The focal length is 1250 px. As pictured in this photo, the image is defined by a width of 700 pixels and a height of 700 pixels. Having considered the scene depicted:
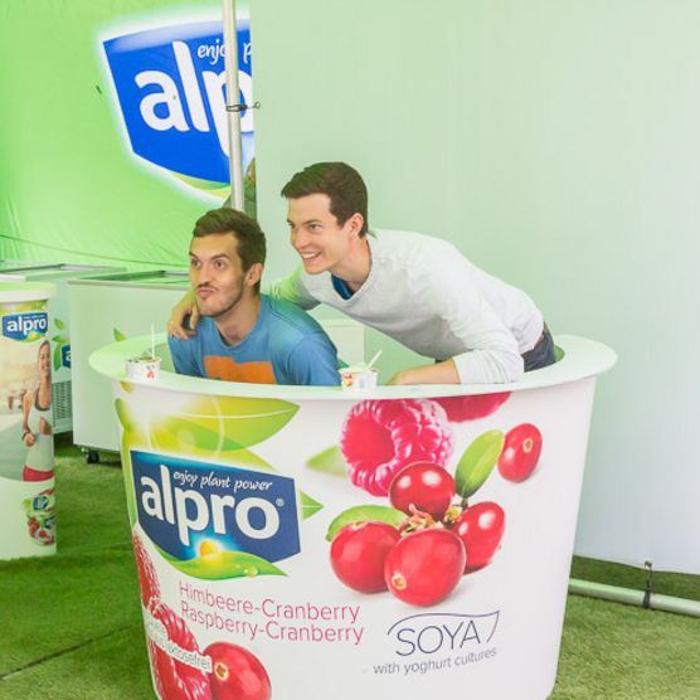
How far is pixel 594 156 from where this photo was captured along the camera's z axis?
2841mm

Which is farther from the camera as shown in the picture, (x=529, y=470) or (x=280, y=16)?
(x=280, y=16)

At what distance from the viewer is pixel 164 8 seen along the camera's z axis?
15.2ft

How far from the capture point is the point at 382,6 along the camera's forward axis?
3022 mm

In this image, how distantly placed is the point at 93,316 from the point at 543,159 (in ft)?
6.24

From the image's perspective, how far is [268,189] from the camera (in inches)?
130

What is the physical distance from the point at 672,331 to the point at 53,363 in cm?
250

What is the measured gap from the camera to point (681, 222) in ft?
9.12

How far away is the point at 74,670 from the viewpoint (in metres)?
2.64

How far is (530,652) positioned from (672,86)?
4.18 ft

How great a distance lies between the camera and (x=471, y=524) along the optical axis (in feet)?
6.94

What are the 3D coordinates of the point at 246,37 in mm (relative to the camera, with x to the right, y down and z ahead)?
(-357, -1076, 4294)

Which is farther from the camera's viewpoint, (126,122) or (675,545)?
(126,122)

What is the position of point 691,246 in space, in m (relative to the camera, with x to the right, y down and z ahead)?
(0.76, -0.23, 2.78)

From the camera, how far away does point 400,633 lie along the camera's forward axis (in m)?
2.12

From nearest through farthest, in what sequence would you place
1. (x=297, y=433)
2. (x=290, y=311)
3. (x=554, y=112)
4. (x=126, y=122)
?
1. (x=297, y=433)
2. (x=290, y=311)
3. (x=554, y=112)
4. (x=126, y=122)

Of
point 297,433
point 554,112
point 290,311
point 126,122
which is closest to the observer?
point 297,433

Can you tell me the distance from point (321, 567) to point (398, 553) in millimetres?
130

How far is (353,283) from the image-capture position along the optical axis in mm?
2364

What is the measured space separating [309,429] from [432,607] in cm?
39

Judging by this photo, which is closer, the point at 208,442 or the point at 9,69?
the point at 208,442

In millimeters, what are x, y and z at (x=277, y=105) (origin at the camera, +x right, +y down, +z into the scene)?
(-187, -634, 3231)

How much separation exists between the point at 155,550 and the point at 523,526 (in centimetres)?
67
